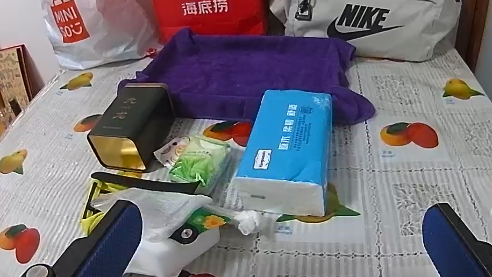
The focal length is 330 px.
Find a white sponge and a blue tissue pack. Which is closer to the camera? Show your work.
White sponge: pixel (162, 253), depth ≈ 24.9 cm
Blue tissue pack: pixel (288, 150), depth ≈ 34.4 cm
Depths: 24.9 < 34.4
Closer: white sponge
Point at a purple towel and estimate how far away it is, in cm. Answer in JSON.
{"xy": [244, 70], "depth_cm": 58.9}
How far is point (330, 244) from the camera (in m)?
0.31
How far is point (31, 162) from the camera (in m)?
0.42
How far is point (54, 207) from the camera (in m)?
0.35
